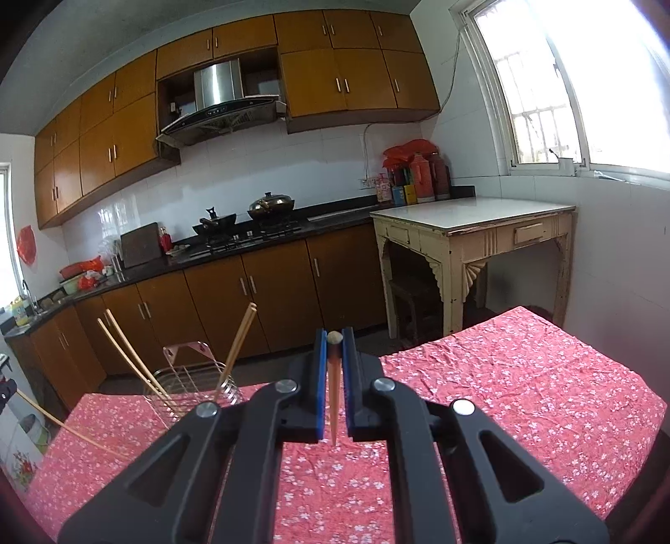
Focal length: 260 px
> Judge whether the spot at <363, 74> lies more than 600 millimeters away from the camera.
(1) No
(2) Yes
2
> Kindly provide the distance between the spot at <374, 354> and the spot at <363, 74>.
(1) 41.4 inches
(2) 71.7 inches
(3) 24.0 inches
2
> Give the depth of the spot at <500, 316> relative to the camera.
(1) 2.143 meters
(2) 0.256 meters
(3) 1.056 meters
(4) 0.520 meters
4
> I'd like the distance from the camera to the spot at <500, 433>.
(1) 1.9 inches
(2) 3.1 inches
1
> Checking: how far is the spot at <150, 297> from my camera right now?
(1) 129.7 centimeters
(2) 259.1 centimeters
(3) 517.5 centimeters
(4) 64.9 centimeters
1
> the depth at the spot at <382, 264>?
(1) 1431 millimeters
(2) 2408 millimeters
1
